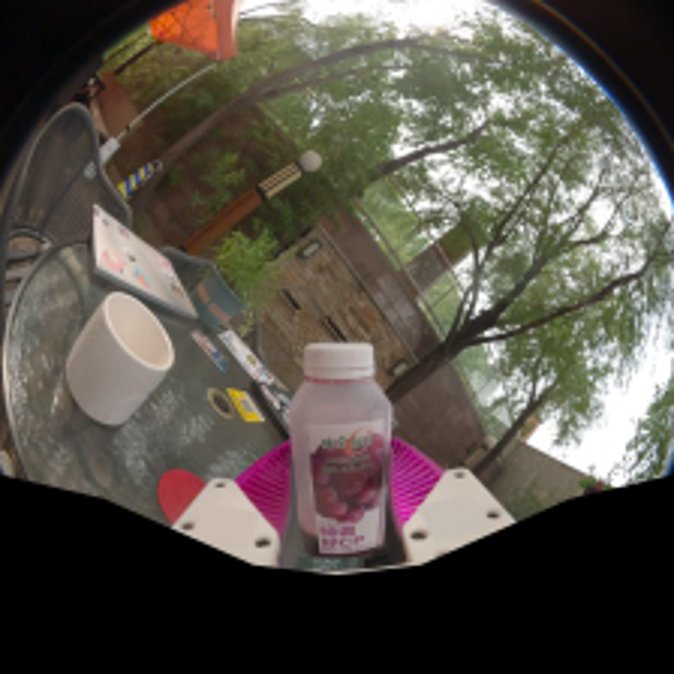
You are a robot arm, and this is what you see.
**Question:** I need to know if pixel (335, 145) is closer than 4.1 feet to the camera. (yes/no)
**Answer:** No

**Question:** Which is further into the scene, pixel (272, 212) or the white cylindrical cup near (118, 356)?
**Answer:** Pixel (272, 212)

**Question:** Please tell me the depth of pixel (377, 263) as seen from the camera.
**Answer:** 11.0 feet

**Question:** What is the depth value of pixel (188, 467)?
**Answer:** 0.7 feet

**Question:** Check if pixel (497, 458) is closer to camera than pixel (272, 323). (yes/no)
**Answer:** No

**Question:** Could you estimate how far pixel (287, 314) is from the camera?
**Answer:** 10.3 feet

**Question:** In three-dimensional space, how far apart are pixel (335, 145) and the white cylindrical cup near (118, 356)?
**Answer:** 10.7 feet

**Question:** How much is the distance from pixel (272, 323) to pixel (377, 263)?
**Answer:** 5.1 feet

